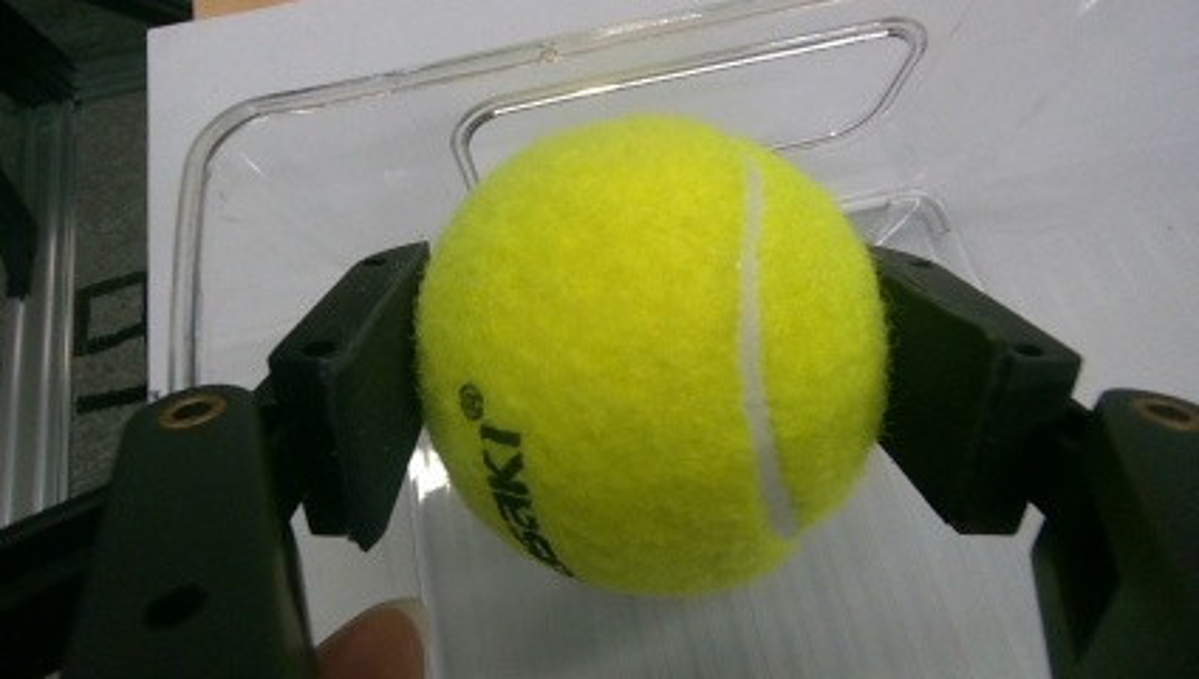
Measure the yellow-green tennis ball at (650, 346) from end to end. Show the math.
Physical span ≈ 6.5 cm
Opposite edges: (650, 117), (650, 592)
Span in pixels = 592 - 117 = 475 px
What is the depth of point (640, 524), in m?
0.08
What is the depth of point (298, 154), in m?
0.18
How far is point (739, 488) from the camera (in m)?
0.07
